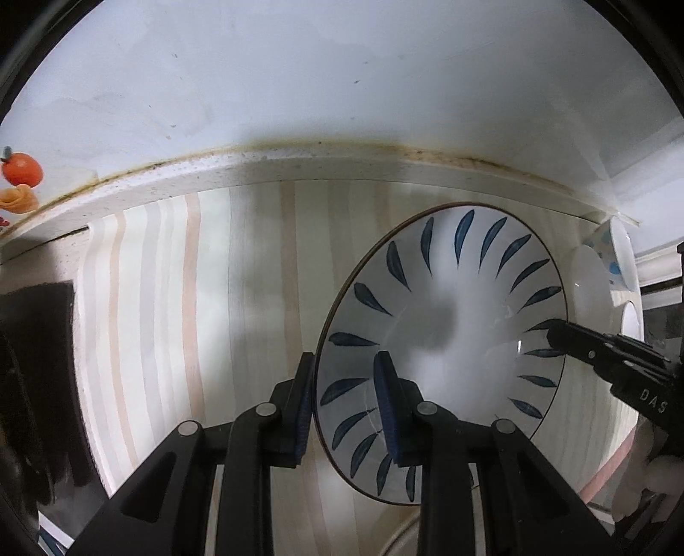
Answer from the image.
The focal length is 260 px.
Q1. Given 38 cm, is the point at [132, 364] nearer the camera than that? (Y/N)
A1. Y

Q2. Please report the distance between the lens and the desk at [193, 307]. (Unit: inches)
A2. 7.5 in

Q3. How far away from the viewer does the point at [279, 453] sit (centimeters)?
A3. 6.1 cm

